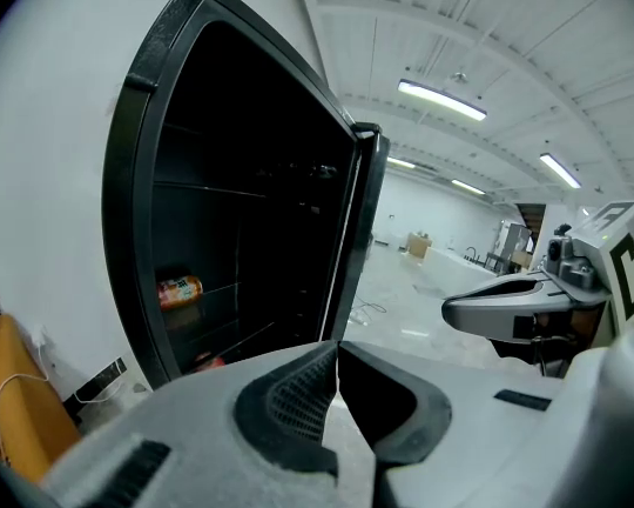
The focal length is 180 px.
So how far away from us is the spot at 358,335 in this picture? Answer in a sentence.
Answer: The distance from the camera to the spot at 358,335 comes out to 136 cm.
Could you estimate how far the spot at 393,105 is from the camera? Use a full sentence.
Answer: From the lens, the spot at 393,105 is about 251 cm away.
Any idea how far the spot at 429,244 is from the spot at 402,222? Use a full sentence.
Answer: Measured point to point, the spot at 429,244 and the spot at 402,222 are 104 cm apart.
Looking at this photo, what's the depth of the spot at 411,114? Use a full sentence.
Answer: From where the picture was taken, the spot at 411,114 is about 247 cm away.
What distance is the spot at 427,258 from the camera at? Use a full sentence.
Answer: Looking through the camera, the spot at 427,258 is about 322 cm away.
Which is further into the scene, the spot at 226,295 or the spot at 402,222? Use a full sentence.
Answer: Of the spot at 226,295 and the spot at 402,222, the one sitting further away is the spot at 402,222.
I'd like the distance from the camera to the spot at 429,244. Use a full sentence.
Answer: In this image, the depth of the spot at 429,244 is roughly 449 cm.
